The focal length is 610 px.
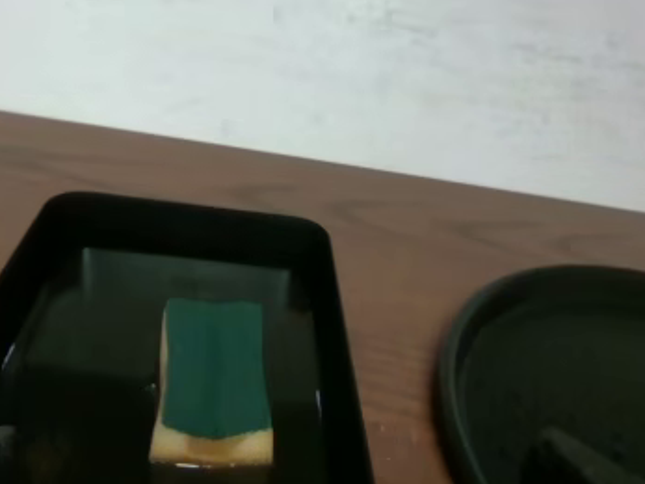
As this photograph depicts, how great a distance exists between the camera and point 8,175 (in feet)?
1.569

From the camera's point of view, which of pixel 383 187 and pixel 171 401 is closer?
pixel 171 401

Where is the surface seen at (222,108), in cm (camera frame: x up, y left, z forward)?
(13.0, 9.9, 58.6)

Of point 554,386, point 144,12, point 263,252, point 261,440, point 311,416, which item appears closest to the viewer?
point 261,440

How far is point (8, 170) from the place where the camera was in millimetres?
487

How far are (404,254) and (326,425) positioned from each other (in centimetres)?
20.4

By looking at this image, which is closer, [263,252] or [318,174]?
[263,252]

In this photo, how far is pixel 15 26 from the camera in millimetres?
541

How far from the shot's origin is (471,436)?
31.8cm

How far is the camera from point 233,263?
423 millimetres

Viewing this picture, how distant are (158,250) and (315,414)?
0.563 feet

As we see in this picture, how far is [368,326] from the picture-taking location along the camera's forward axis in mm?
393

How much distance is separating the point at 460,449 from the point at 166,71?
0.431 m

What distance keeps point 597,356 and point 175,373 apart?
27.3 cm

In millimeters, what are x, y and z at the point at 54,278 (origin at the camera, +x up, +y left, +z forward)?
(-23, 170, 371)

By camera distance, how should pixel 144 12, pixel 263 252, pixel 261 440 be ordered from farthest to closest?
pixel 144 12, pixel 263 252, pixel 261 440

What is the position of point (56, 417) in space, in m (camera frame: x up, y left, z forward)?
(-0.085, 0.128, 0.280)

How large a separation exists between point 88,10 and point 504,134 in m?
0.412

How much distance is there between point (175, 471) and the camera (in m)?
0.268

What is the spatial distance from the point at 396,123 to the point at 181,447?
1.356ft

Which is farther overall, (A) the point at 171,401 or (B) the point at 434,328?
(B) the point at 434,328

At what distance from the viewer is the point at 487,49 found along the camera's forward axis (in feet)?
1.846

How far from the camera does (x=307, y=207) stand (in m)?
0.521
